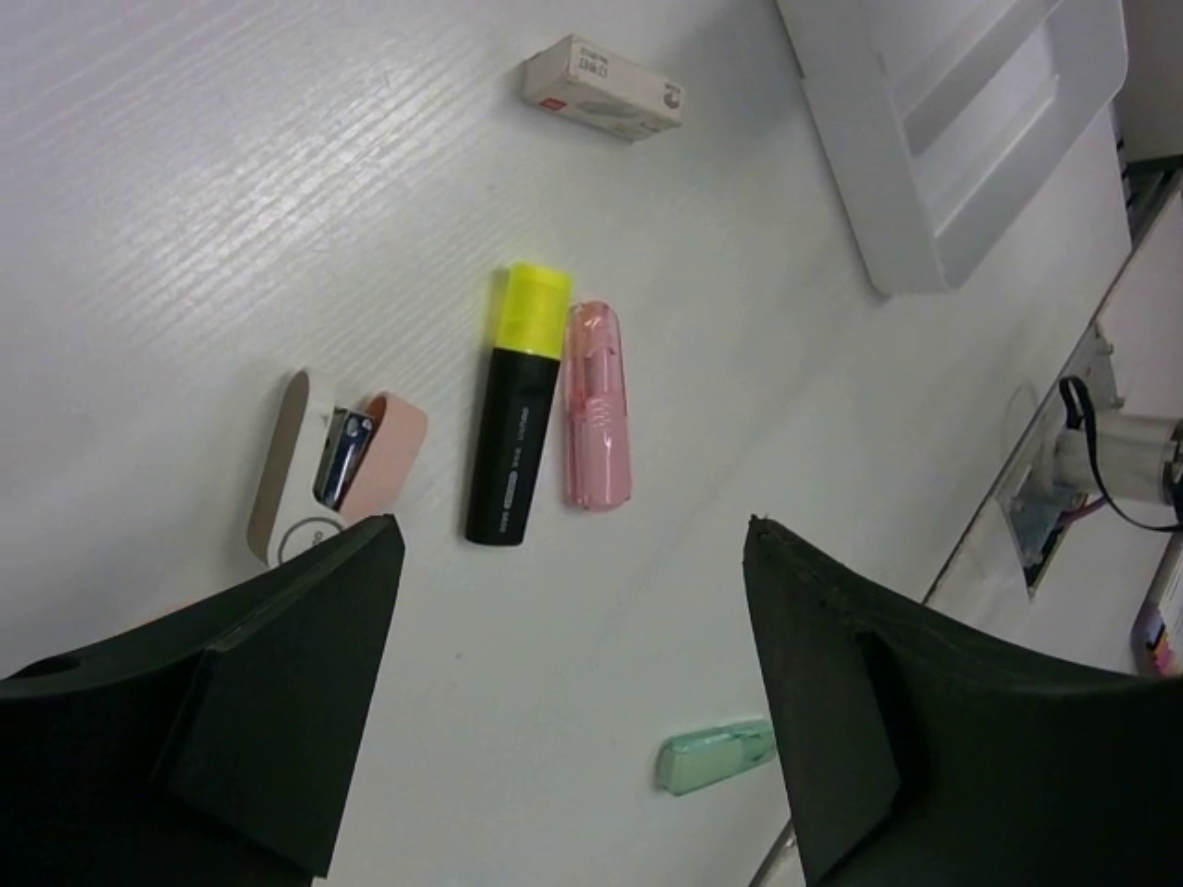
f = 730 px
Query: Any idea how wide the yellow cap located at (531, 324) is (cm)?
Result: 2.3 cm.
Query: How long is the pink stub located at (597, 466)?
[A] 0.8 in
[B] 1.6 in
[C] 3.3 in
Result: C
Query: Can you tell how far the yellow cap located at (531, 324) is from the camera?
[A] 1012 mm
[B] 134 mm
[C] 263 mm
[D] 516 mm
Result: C
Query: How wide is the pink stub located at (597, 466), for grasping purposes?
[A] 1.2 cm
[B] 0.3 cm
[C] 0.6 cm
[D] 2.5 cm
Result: D
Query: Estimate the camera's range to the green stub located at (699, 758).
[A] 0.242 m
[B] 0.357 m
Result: B
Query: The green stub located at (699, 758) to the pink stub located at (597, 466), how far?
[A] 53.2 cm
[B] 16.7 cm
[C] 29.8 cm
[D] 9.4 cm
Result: B
